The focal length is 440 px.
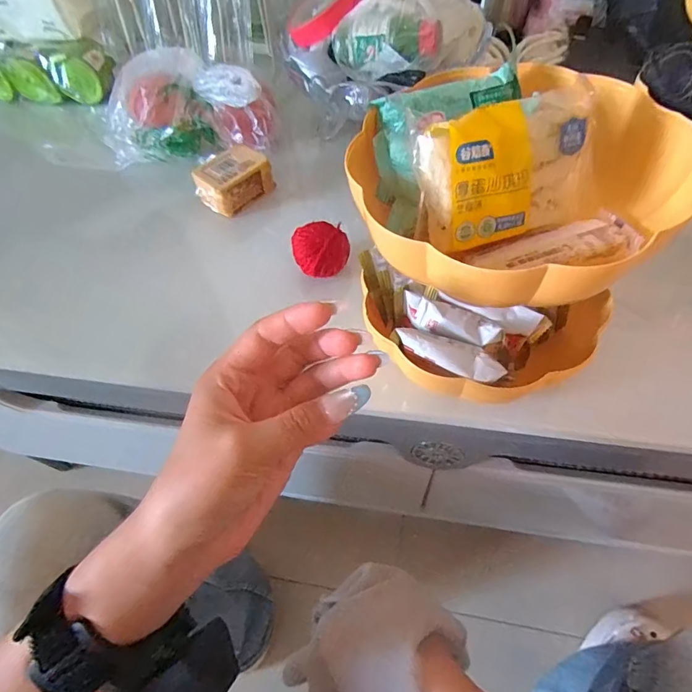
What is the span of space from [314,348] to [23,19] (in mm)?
686

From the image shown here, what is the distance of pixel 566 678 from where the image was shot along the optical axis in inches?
20.43

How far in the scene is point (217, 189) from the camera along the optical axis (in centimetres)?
46.1

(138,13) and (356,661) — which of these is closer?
(356,661)

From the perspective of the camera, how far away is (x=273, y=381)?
0.231m

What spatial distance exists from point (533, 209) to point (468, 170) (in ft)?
0.171

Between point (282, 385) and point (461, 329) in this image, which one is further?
point (461, 329)

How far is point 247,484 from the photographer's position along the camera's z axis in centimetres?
19.3

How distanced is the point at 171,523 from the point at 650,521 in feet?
2.370

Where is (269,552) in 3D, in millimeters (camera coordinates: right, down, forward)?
(-127, 342, 733)

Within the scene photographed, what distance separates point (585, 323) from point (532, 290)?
156 mm

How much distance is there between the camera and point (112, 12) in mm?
561

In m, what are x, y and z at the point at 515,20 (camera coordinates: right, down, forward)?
(0.237, -0.455, 0.617)

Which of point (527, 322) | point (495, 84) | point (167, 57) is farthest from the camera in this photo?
point (167, 57)

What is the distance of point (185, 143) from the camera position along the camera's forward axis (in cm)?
51.2

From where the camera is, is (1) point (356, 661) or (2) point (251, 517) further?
(1) point (356, 661)

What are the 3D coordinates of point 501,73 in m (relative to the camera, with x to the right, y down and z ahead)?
(0.099, -0.173, 0.281)

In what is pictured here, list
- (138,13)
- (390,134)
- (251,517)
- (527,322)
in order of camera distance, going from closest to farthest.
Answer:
(251,517) < (390,134) < (527,322) < (138,13)

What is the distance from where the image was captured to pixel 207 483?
18.9cm

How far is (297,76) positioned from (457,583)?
781 millimetres

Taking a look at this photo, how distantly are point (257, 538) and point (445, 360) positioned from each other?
1.872ft

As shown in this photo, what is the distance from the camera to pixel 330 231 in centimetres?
40.4

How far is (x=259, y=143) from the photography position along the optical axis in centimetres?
51.9
